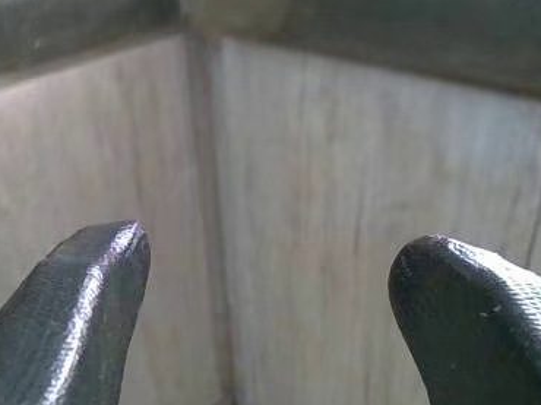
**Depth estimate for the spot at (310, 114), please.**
~69.1 centimeters

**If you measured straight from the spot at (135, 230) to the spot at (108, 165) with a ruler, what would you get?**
~65.0 centimeters

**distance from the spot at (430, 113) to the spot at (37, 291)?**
~54.8 centimeters

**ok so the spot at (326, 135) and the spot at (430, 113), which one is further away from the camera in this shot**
the spot at (326, 135)

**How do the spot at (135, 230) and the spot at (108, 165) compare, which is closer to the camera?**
the spot at (135, 230)

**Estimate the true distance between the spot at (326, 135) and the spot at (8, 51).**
~35.6 centimeters

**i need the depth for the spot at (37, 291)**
~7.2 centimeters

